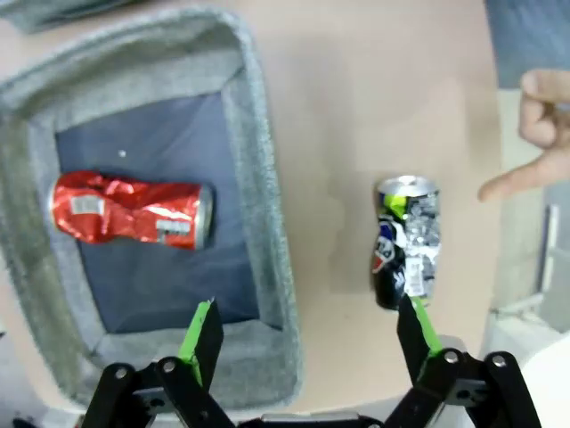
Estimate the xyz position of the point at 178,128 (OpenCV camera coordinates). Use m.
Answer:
(-0.084, -0.077, 0.248)

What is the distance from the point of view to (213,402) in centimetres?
8.0

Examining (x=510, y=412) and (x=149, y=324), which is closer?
(x=510, y=412)

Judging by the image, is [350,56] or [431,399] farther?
[350,56]

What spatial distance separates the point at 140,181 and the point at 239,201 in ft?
0.267

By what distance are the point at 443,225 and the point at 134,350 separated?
12.90 inches

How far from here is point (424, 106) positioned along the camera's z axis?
0.263 metres

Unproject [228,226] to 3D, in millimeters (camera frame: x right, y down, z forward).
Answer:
(-46, 3, 271)

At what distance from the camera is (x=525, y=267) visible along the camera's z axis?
4.325 ft

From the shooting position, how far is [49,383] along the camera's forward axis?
1.016 ft

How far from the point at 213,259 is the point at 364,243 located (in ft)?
0.443

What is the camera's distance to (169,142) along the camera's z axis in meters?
0.250

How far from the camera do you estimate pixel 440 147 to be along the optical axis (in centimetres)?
27.3

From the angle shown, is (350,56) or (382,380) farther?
(382,380)

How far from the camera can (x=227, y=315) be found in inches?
11.36

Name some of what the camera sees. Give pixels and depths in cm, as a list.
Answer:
- dark can (406, 242): 24.8 cm
- red can (132, 209): 21.3 cm

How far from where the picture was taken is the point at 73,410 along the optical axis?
0.323 m

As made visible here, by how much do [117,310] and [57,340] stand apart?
69 millimetres
